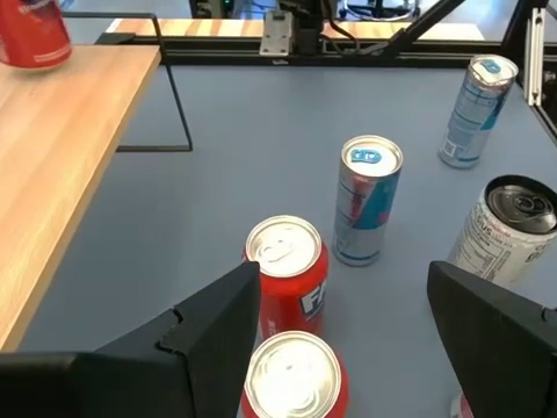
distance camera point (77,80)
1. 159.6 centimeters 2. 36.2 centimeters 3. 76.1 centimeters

2. 36.2 centimeters

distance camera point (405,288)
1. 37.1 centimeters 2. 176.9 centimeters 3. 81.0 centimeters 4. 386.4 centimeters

1. 37.1 centimeters

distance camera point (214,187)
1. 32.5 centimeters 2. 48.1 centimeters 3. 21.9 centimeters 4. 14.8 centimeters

2. 48.1 centimeters

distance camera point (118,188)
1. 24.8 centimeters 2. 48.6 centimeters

2. 48.6 centimeters

